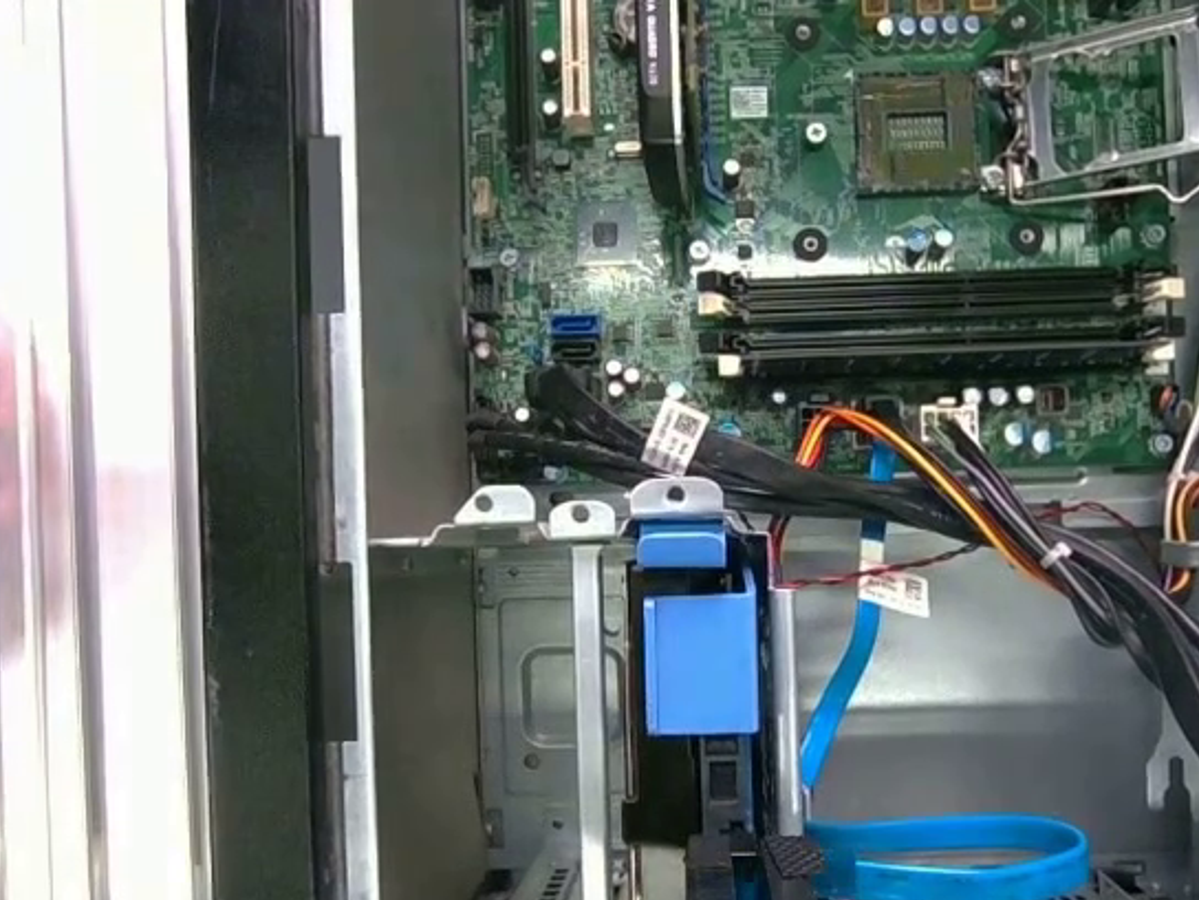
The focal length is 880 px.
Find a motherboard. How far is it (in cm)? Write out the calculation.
Location: (743, 210)
Opposite edges: (470, 236), (1171, 236)
Size in the image = 1171 − 470 = 701 px
Real size ≈ 24.3 cm
Depth = focal length × real size / size in the image = 880 × 24.3 / 701 = 30.5 cm
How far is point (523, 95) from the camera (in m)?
0.301
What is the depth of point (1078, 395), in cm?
30.1
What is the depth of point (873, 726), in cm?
32.2
